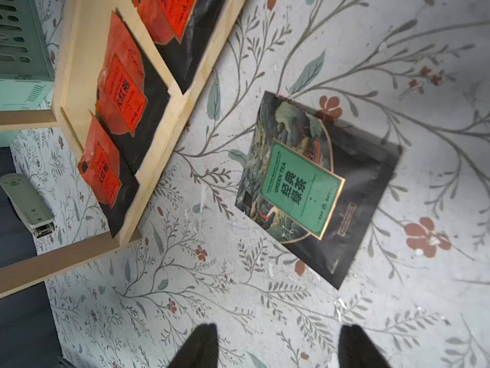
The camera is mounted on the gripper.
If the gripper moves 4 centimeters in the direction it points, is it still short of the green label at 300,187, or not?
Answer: Yep.
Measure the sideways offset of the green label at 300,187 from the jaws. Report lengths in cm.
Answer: 1 right
